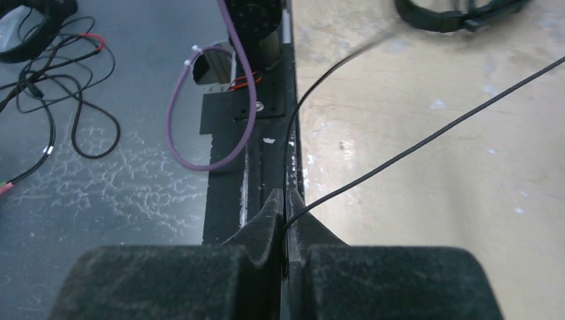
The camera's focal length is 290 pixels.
> Of the two, point (108,27) and point (387,189), which is closest to the camera?
1) point (108,27)
2) point (387,189)
2
> i need the depth for point (406,49)
1) 5.4 centimeters
2) 21.0 centimeters
3) 41.2 centimeters
4) 10.7 centimeters
3
> Compute the norm of the vector from point (284,121) to point (306,129).
1) 3.1 centimeters
2) 6.7 centimeters
1
> Can you tell if point (198,198) is more than 80 centimeters away from the camera?
1) No
2) Yes
1
> What's the range from the camera to point (284,121)?
1) 410.9 centimeters
2) 38.7 centimeters
3) 85.1 centimeters
4) 186.9 centimeters
2
> Looking at this photo, what's the depth of point (306,129)?
1) 38.3 centimeters
2) 61.5 centimeters
1
> How long would a straight line from point (406,49) to point (108,27) be?
1) 189.3 centimeters
2) 96.6 centimeters
3) 49.3 centimeters
3
